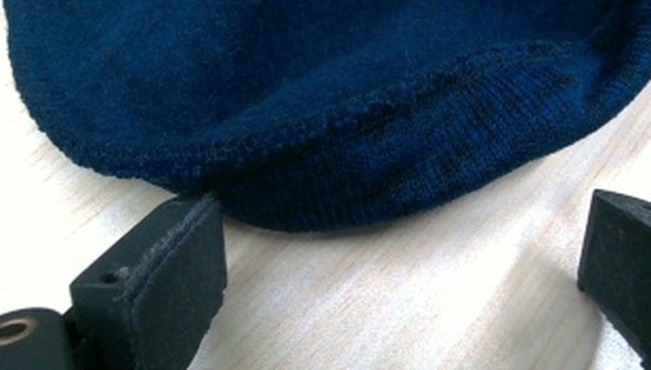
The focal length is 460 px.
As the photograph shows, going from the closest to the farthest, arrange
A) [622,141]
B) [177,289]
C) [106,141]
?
[177,289]
[106,141]
[622,141]

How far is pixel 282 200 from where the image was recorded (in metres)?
0.090

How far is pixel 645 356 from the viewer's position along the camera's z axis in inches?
2.79

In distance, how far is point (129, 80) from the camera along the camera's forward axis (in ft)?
0.350

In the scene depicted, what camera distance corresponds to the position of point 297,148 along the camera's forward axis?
0.083 m

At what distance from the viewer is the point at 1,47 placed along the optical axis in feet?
0.476

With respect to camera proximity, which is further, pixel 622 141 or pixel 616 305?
pixel 622 141

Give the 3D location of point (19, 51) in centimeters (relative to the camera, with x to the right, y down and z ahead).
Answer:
(-6.9, -3.0, 11.0)

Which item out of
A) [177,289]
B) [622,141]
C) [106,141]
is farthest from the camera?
[622,141]

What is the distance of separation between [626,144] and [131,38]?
0.423ft

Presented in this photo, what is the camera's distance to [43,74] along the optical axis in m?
0.106

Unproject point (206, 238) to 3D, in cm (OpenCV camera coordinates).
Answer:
(-2.0, 0.9, 8.0)

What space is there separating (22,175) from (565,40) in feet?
0.452

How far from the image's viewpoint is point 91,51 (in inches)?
4.40

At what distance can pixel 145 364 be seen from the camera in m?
0.062

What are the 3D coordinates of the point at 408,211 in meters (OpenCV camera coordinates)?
(0.017, 0.005, 0.090)

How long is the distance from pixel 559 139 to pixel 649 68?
0.026 metres

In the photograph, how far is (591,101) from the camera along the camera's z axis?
0.087m

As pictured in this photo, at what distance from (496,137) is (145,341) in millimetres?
68

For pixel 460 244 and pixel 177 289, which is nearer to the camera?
pixel 177 289

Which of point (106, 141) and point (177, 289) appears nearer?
point (177, 289)

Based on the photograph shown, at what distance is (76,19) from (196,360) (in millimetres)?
88

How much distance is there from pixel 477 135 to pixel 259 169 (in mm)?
42
